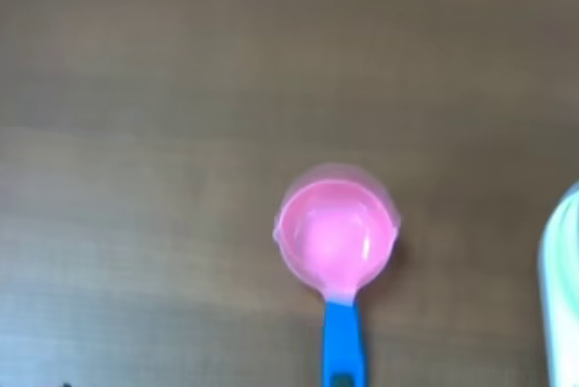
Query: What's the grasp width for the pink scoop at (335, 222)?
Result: It measures about 7.8 centimetres.
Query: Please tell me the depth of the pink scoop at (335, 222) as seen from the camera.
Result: Its depth is about 39.8 centimetres.
